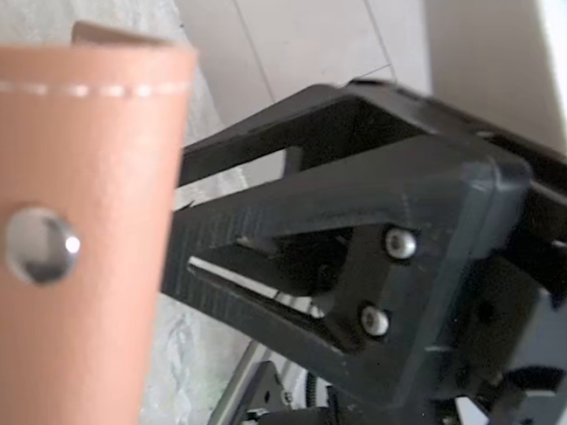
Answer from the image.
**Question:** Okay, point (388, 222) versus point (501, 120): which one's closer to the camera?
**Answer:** point (388, 222)

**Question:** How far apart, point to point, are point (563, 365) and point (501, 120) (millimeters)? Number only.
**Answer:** 59

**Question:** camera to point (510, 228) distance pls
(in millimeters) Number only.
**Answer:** 175

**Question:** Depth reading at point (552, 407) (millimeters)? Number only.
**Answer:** 181

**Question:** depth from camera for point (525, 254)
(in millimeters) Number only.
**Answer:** 175

